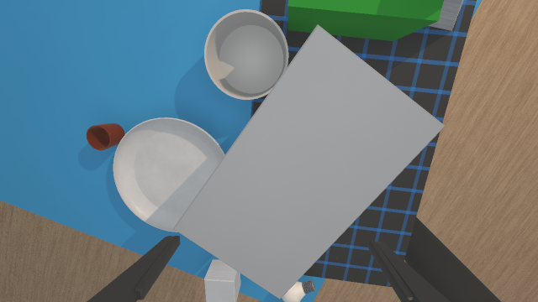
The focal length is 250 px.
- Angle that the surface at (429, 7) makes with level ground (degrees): 0°
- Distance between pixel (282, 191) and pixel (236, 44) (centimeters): 24.2 cm
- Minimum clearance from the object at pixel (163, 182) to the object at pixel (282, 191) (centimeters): 1.4 cm
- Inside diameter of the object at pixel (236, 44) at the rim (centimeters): 9.2 cm
